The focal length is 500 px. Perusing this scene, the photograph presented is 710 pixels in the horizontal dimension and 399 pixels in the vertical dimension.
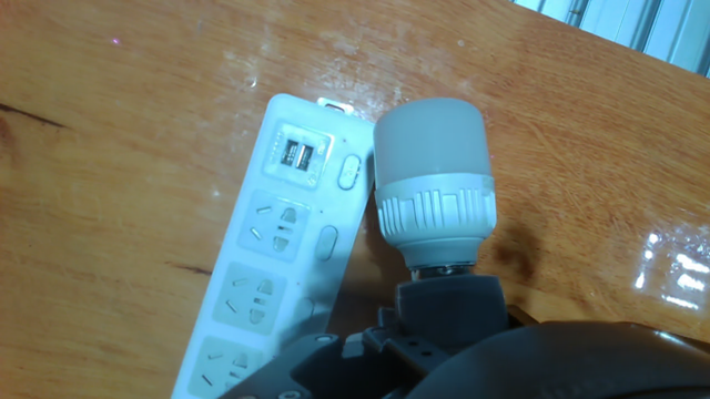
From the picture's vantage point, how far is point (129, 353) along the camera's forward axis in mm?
303

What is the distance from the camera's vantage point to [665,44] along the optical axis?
323 mm

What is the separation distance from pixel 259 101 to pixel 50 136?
0.125 m

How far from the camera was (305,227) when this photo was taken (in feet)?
0.910

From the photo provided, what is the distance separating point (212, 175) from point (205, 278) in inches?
2.47

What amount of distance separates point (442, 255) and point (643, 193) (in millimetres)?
220

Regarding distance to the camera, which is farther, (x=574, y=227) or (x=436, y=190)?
(x=574, y=227)

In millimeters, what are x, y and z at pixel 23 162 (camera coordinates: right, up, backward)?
(-202, 23, -300)

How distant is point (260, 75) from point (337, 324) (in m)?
0.159

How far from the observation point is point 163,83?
30.4 centimetres

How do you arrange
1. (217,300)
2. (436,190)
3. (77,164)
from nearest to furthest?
(436,190) < (217,300) < (77,164)

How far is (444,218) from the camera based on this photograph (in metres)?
0.163

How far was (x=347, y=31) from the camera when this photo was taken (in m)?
0.310

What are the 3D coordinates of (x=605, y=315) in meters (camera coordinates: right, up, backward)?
(0.153, -0.072, -0.318)

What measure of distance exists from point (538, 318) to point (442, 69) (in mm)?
167

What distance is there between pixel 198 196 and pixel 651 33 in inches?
11.98

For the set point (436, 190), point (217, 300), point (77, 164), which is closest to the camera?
point (436, 190)

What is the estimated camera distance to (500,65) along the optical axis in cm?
31.5

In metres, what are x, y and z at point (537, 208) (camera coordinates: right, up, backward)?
(0.110, -0.005, -0.316)

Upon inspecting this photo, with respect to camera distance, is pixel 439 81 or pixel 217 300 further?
pixel 439 81

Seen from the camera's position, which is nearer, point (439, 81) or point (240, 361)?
point (240, 361)

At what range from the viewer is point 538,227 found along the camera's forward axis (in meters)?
0.316

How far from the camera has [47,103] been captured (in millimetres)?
301
